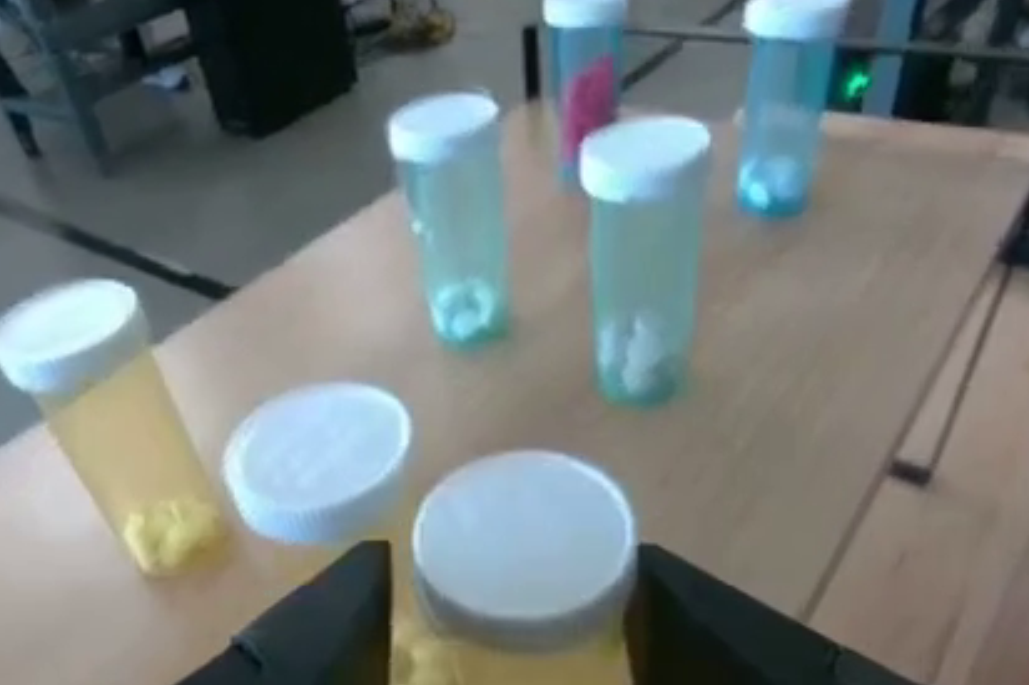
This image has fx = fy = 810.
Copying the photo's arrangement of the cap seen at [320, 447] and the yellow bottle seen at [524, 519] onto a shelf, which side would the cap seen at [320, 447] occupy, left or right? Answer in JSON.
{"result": "left"}

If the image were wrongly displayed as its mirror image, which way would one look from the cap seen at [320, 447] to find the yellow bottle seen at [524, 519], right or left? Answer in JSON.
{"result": "left"}

